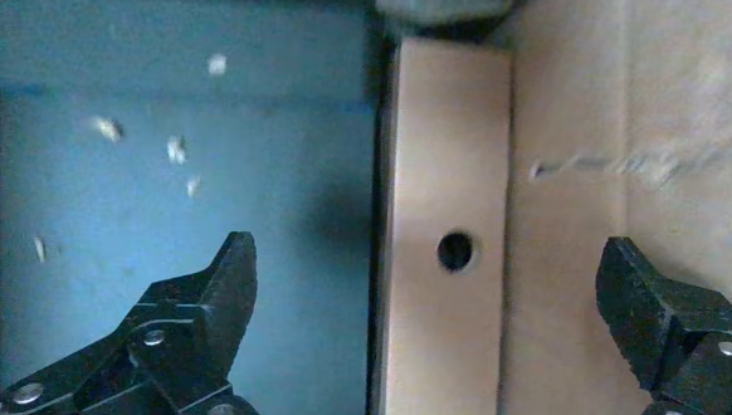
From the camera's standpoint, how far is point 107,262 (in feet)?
0.768

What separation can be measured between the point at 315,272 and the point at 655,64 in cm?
15.6

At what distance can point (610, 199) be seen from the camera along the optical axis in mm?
158

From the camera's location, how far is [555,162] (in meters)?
0.185

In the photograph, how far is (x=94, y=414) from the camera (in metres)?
0.092

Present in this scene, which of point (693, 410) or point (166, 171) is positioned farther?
point (166, 171)

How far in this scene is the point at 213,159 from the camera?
0.233m

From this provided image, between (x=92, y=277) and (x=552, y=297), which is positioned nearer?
(x=552, y=297)

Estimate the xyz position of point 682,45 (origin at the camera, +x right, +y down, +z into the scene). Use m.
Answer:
(0.079, -0.040, 0.133)

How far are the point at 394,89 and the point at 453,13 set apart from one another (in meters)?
0.040

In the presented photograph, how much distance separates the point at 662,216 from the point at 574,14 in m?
0.074

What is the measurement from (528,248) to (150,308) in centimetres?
13.7

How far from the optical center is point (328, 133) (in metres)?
0.236

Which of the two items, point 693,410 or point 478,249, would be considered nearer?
point 693,410

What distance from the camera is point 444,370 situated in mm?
216

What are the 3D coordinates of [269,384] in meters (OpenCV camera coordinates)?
(-0.042, 0.079, 0.244)

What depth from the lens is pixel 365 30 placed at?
22.6cm

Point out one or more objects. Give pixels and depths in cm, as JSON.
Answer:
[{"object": "cardboard box", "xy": [440, 247], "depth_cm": 21.5}]
